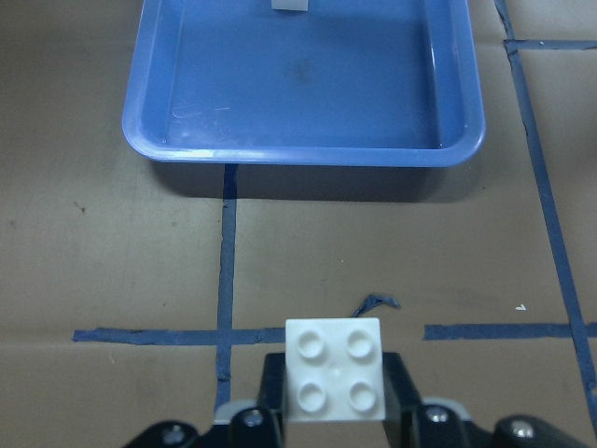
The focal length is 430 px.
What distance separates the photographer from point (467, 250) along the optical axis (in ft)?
1.02

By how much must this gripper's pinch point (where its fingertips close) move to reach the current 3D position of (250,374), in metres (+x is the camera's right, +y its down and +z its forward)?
(-0.046, 0.041, 0.124)

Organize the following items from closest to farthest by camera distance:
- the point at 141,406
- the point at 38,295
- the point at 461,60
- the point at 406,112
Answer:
1. the point at 141,406
2. the point at 38,295
3. the point at 461,60
4. the point at 406,112

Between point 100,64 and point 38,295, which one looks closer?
point 38,295

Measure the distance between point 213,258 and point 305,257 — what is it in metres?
0.07

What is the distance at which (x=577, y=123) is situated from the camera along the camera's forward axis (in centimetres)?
34.9

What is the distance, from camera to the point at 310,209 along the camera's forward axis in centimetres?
32.4

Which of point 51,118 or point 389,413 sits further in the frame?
point 51,118

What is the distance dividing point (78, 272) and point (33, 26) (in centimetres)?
24.0

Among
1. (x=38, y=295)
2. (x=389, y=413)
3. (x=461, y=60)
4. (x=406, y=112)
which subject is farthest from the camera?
(x=406, y=112)

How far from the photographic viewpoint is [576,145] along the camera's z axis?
342mm

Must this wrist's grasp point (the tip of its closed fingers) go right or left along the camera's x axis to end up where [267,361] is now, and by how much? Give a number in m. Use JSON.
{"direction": "left", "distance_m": 0.023}

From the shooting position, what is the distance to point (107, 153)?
0.34 m

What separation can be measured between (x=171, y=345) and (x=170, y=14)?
27.6 centimetres

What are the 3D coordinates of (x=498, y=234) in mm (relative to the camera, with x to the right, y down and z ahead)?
(143, 10, 317)

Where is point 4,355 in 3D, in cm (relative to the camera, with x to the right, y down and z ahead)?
(-20.2, 9.0, 28.9)

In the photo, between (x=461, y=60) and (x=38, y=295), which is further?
(x=461, y=60)

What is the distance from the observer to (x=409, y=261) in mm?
310

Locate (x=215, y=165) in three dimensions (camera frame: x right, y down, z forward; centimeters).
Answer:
(-6.9, -4.3, 33.6)

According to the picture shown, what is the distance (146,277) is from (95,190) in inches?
3.25

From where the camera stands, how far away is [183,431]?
0.346 feet

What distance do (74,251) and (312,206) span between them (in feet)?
0.58

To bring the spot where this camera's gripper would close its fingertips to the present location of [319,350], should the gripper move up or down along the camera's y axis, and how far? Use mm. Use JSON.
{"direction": "up", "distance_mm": 18}

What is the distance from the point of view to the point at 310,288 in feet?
0.99

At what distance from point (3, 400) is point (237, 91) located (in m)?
0.28

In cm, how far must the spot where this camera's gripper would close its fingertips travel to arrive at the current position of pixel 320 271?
15.0

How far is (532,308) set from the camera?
0.978ft
